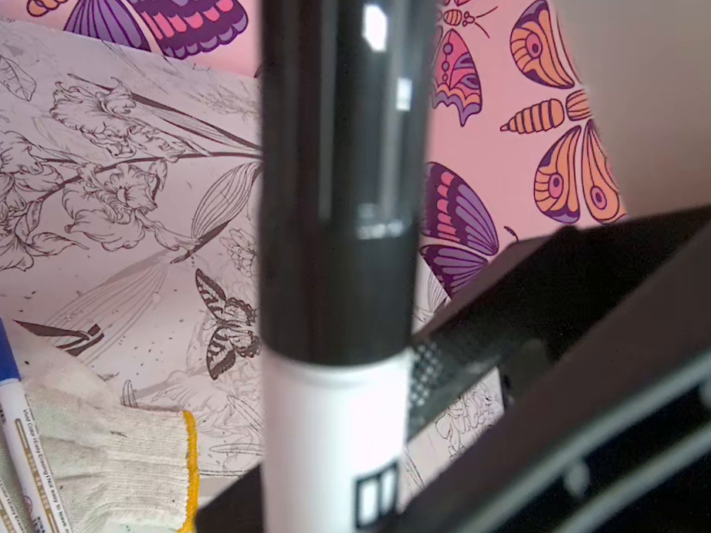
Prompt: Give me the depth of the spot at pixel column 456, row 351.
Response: The camera is 0.082 metres from the spot at pixel column 456, row 351.

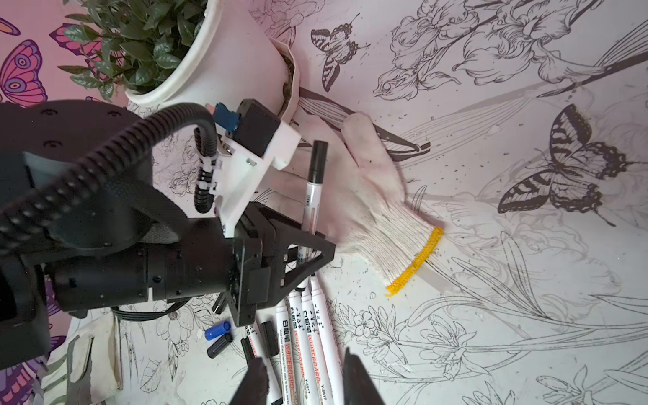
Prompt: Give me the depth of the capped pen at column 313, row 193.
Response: The camera is 0.248 metres from the capped pen at column 313, row 193.

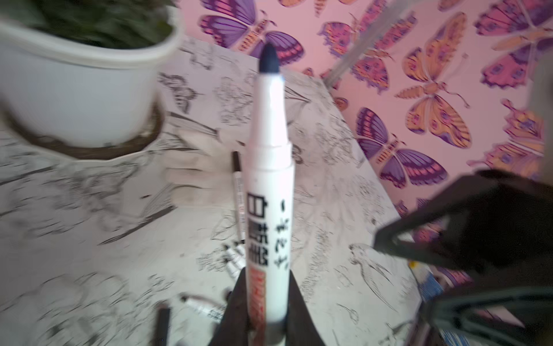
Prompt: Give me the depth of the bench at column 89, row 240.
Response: The camera is 0.197 metres from the bench at column 89, row 240.

